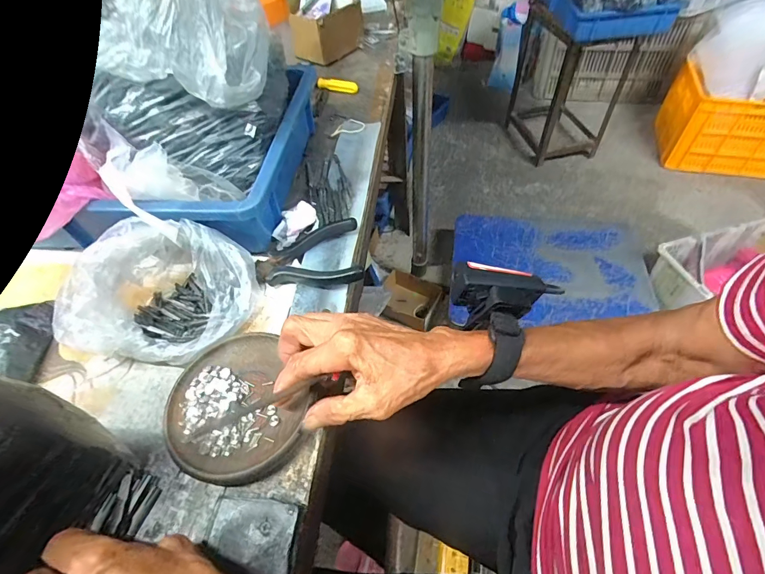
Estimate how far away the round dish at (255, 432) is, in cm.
30.0
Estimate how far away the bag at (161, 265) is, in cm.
33.0
